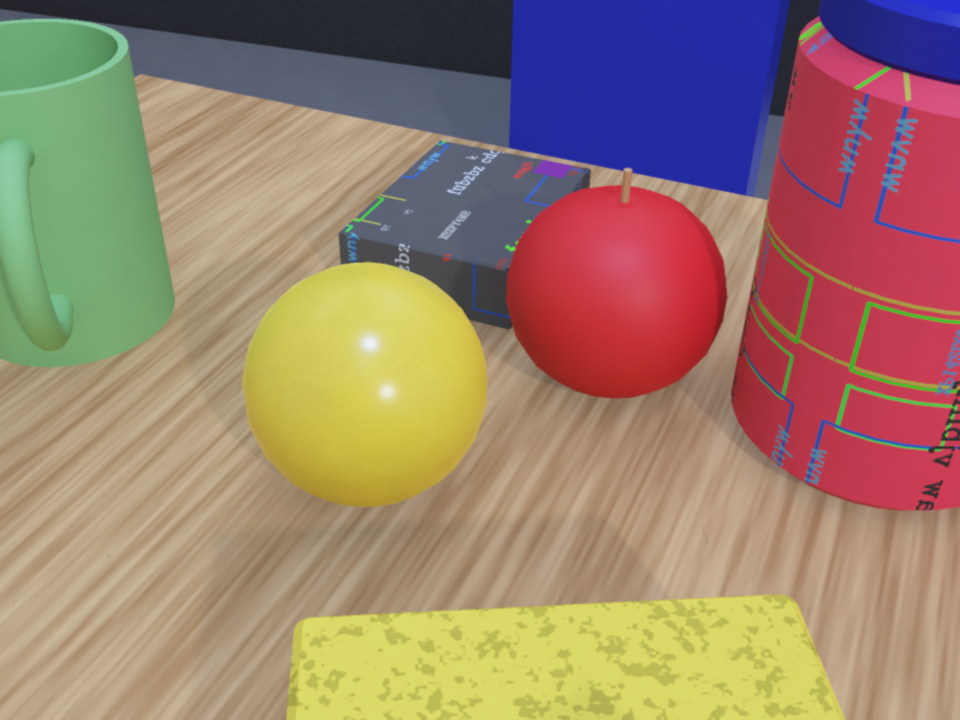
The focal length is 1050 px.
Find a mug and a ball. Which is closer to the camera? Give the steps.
Mug: pixel (75, 199), depth ≈ 32.1 cm
Ball: pixel (365, 384), depth ≈ 25.6 cm
Comparison: 25.6 < 32.1
Answer: ball
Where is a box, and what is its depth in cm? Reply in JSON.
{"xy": [460, 221], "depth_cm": 38.4}
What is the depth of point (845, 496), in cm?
29.5
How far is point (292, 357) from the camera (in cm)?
26.1
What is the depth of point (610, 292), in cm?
30.0
